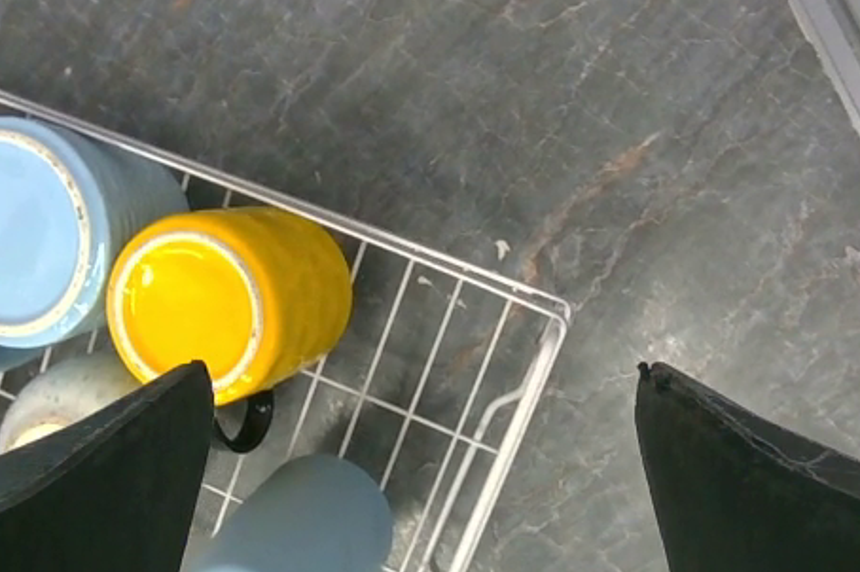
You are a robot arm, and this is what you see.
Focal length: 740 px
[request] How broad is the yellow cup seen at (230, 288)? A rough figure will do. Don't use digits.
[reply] eight centimetres
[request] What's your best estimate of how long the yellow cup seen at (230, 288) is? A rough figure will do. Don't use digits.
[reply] eleven centimetres
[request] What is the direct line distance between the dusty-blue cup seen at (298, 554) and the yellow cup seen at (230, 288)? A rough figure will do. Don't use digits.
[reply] twelve centimetres
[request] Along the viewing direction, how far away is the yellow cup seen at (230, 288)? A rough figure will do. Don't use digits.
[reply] thirty centimetres
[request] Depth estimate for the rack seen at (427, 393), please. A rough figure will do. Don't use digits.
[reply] forty-three centimetres
